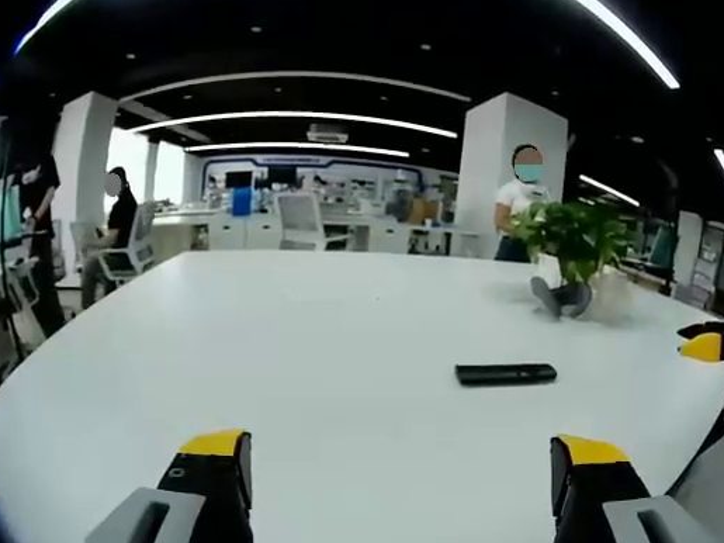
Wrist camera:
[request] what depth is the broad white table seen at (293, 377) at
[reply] 34.7 centimeters
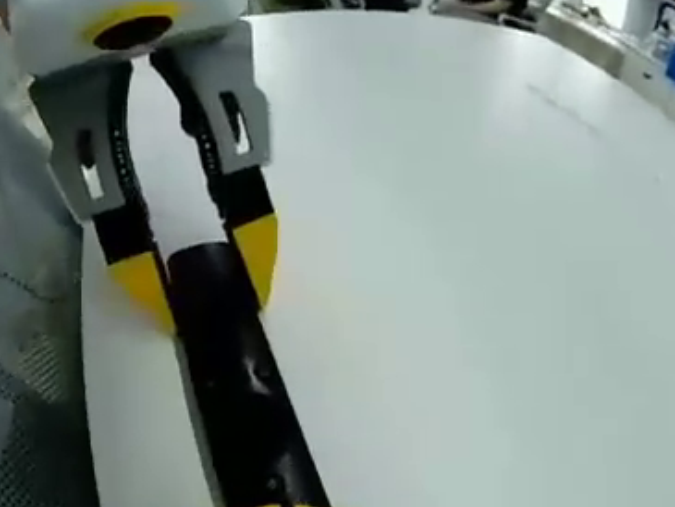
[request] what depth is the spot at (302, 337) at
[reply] 18.6 centimeters
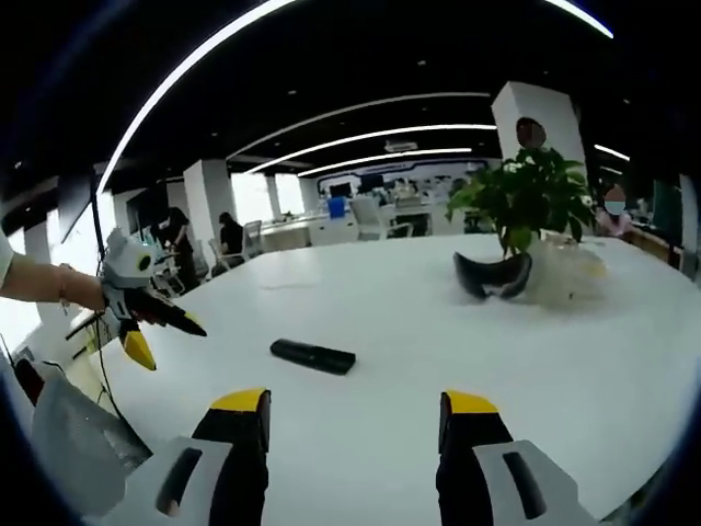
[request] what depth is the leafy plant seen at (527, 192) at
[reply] 32.7 centimeters
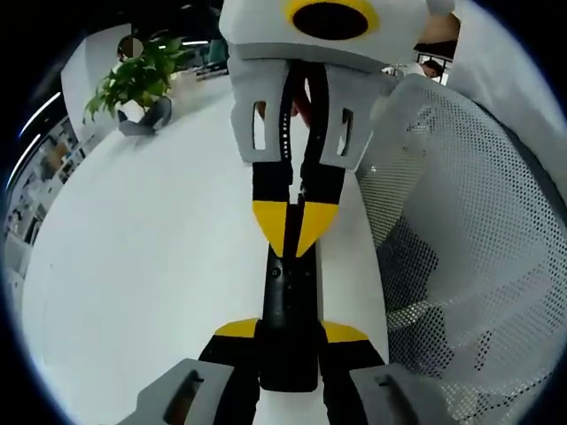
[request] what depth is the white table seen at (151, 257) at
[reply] 15.5 centimeters
